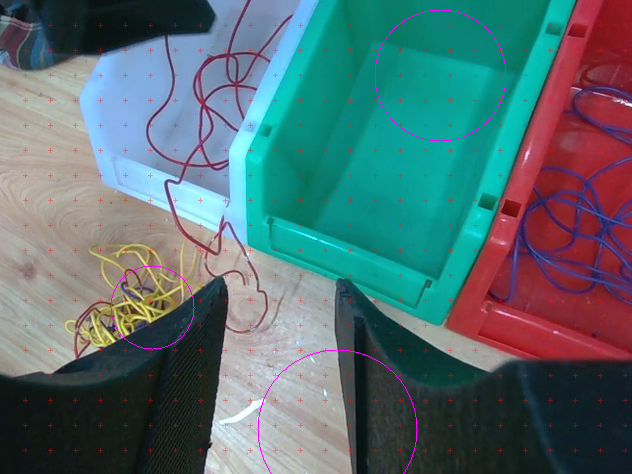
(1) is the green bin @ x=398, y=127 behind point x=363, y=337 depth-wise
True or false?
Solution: true
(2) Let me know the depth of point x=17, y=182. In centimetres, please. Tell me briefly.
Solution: The distance between the lens and point x=17, y=182 is 34.8 centimeters.
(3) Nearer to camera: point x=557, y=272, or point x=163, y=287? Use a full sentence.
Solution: For point x=557, y=272 versus point x=163, y=287, closer to the camera is point x=557, y=272.
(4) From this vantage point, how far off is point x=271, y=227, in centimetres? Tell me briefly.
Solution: The depth of point x=271, y=227 is 24.1 centimeters.
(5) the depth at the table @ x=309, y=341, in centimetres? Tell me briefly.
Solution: The camera depth at the table @ x=309, y=341 is 26.8 centimeters.
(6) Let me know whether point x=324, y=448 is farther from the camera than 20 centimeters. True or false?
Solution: true
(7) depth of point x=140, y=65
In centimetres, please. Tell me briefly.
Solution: Judging by eye, point x=140, y=65 is 27.1 centimeters from the camera.
